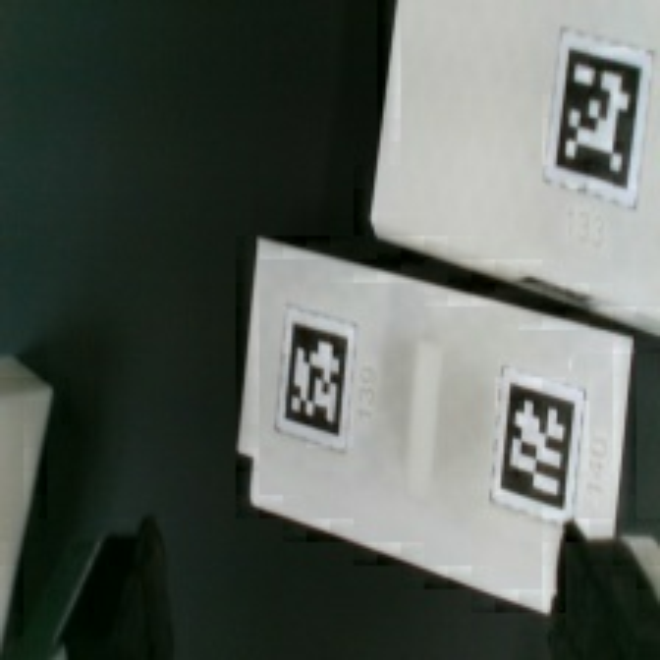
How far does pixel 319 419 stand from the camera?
0.540 ft

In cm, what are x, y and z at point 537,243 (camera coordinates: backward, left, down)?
(-13.7, -6.0, -1.3)

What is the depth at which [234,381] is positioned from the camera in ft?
0.593

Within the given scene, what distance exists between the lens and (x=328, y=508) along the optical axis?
16.4 cm

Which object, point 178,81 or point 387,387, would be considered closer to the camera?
point 387,387

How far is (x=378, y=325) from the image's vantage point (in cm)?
16.1

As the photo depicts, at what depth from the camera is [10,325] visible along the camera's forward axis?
0.642 feet

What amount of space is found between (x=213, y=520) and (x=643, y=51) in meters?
0.168

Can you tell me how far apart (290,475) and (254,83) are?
8.6 centimetres

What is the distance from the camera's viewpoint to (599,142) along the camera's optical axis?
5.30 inches

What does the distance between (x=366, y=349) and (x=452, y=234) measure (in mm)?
38

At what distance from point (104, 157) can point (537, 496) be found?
0.178m

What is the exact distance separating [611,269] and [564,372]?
0.084 ft

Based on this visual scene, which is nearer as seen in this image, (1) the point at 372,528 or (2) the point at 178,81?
(1) the point at 372,528

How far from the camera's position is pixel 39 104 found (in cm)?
19.5

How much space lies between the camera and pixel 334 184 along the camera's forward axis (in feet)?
0.576

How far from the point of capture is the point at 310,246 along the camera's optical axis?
0.177 m

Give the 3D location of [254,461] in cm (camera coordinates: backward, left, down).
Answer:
(-16.8, 2.9, 2.8)

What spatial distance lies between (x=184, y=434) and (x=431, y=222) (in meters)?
0.107

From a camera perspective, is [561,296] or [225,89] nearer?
[561,296]

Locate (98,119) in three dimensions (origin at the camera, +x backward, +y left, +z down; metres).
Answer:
(-0.190, 0.096, -0.047)
